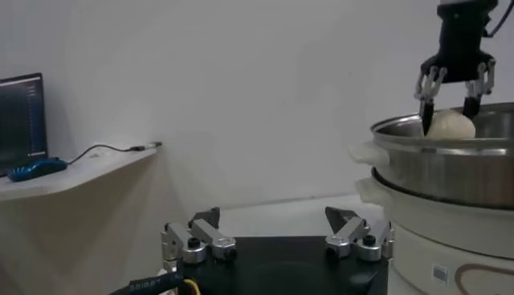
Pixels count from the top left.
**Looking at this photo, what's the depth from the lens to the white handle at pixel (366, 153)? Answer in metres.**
0.372m

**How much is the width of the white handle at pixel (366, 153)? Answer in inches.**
2.0in

